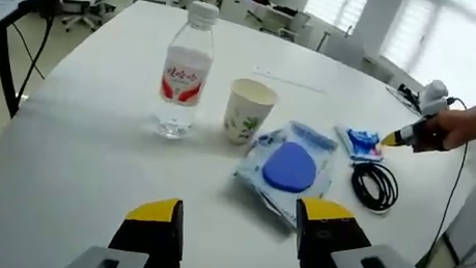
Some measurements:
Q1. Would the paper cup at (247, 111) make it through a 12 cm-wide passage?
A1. Yes

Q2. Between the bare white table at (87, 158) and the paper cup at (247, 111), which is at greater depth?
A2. The paper cup

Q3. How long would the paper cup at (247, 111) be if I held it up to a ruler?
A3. Approx. 9.7 cm

